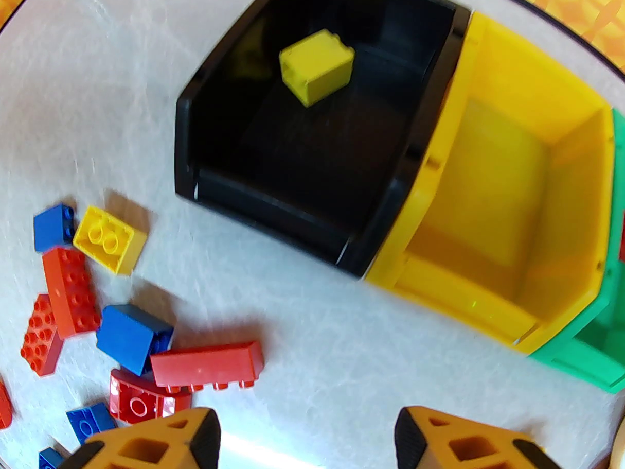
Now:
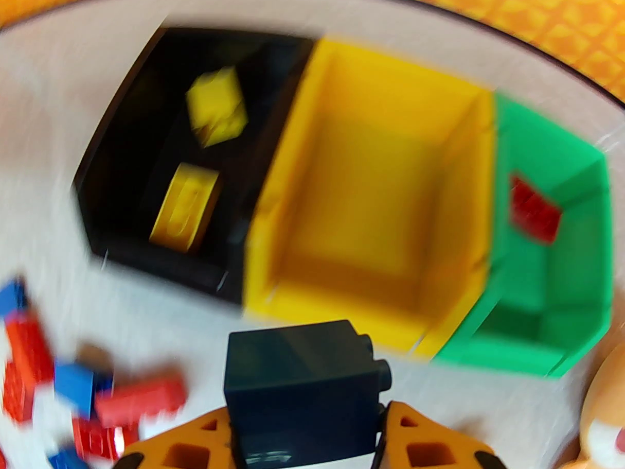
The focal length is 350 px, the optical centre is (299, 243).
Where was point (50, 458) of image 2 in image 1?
[71, 415]
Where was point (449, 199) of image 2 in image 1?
[564, 199]
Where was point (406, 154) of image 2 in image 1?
[522, 146]
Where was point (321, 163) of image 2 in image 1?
hidden
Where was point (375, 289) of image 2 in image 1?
[484, 274]
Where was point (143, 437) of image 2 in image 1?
[197, 406]
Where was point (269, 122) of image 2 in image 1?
[432, 77]
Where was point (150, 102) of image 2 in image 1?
[276, 30]
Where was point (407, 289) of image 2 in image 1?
[511, 280]
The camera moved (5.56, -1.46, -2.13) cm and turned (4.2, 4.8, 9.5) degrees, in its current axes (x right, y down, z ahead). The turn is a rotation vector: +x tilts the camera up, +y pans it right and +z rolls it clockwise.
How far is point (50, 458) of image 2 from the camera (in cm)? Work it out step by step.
In image 1: (71, 415)
Lens distortion: too large to triangulate
Estimated depth ≈ 18.6 cm
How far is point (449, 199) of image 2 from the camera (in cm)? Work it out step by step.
In image 1: (564, 199)
Lens distortion: too large to triangulate
Estimated depth ≈ 21.5 cm
